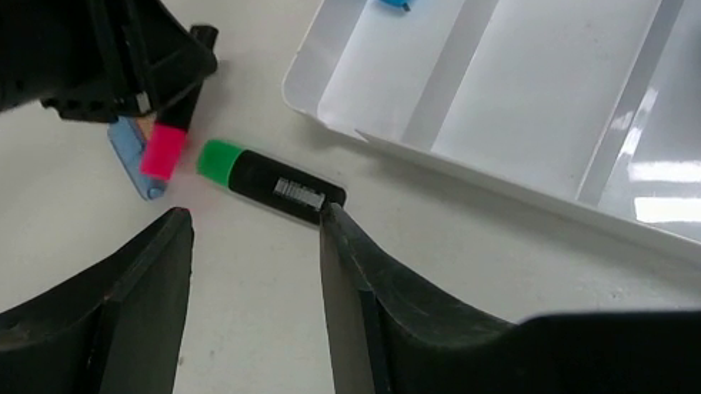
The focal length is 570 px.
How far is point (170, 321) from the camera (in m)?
0.114
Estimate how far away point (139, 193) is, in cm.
41.0
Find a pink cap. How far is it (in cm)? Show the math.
Position in the image: (166, 143)
Edges: (154, 178), (171, 128)
Size in the image = √((171 − 154)² + (178 − 128)²) = 53 px
Real size ≈ 3.3 cm
Depth = focal length × real size ÷ size in the image = 570 × 3.3 ÷ 53 = 35.5 cm
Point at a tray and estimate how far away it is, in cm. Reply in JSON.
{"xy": [547, 76], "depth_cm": 26.5}
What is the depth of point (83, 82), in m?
0.280
